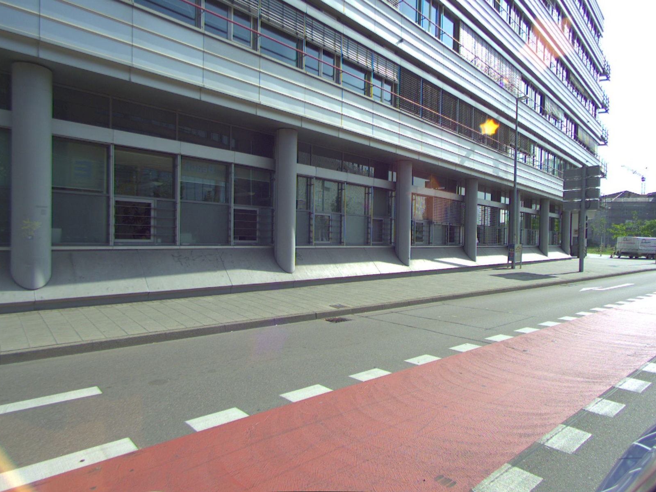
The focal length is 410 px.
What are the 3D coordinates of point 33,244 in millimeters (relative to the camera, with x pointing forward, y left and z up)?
(7247, 5330, 33)

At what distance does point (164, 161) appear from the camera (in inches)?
424

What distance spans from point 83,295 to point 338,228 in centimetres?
831

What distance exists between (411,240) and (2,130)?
41.6 ft

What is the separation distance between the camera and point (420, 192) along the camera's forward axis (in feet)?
57.2

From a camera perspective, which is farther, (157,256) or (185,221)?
(185,221)

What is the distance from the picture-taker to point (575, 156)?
105 ft

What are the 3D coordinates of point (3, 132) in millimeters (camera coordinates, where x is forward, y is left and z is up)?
(7711, 6258, 2106)

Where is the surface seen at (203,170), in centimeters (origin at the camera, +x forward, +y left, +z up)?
(1067, 328, 191)

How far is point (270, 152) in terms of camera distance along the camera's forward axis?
467 inches

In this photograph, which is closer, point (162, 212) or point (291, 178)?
point (162, 212)

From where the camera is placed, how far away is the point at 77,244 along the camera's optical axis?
8469mm

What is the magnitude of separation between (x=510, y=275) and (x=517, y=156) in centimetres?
734

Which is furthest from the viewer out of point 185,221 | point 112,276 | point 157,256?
point 185,221

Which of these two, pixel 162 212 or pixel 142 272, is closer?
pixel 142 272

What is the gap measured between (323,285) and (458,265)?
8787mm

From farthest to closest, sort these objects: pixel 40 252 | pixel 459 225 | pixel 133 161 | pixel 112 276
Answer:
pixel 459 225 → pixel 133 161 → pixel 112 276 → pixel 40 252

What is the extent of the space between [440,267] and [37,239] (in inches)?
558

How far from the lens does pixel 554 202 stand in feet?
110

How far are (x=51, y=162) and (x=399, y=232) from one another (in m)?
11.5

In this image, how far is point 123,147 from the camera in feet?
29.5

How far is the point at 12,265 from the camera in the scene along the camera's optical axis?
724 centimetres

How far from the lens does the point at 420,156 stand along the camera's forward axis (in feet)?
50.6
